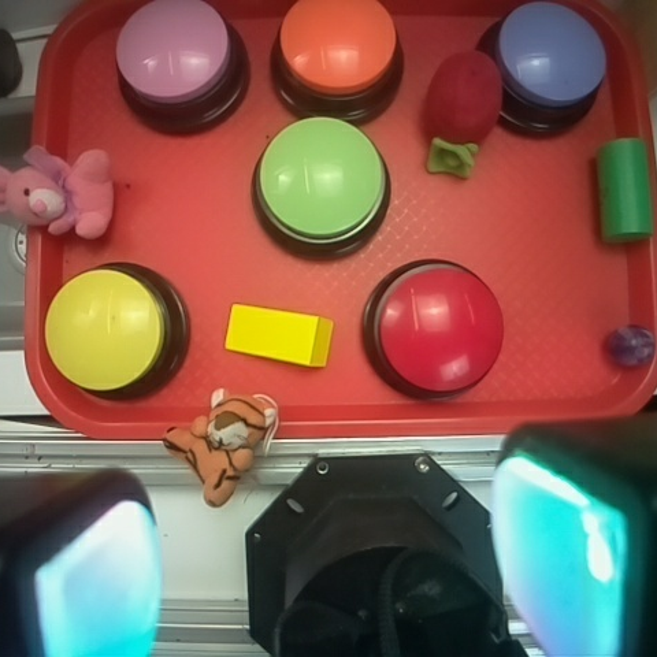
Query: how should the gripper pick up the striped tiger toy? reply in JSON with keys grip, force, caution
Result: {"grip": "close the jaws around the body", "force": "light, it looks soft", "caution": "keep the jaws clear of the loop of string near its head"}
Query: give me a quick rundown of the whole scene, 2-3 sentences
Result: A red tray holds six round dome buttons in purple, orange, blue, green, yellow and red, each on a black base. Around them are a yellow block, a green cylinder, a small purple ball-like item, a red plush with a green top and a pink plush at the left edge. A tiger plush lies over the near rim, and the gripper's dark fingers with glowing cyan pads show at the bottom.
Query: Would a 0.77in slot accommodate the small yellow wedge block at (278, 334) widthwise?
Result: No.
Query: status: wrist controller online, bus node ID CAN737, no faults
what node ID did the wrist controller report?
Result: CAN737
